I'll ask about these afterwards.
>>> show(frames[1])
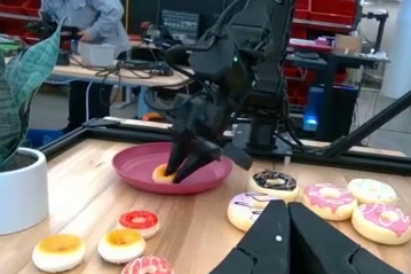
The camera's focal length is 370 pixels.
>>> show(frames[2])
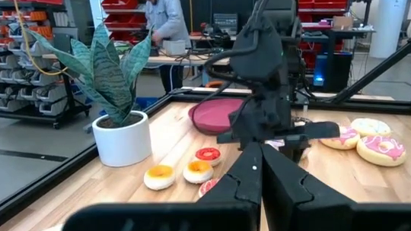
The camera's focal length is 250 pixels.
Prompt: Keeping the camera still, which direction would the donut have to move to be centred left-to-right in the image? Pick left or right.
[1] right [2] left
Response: 2

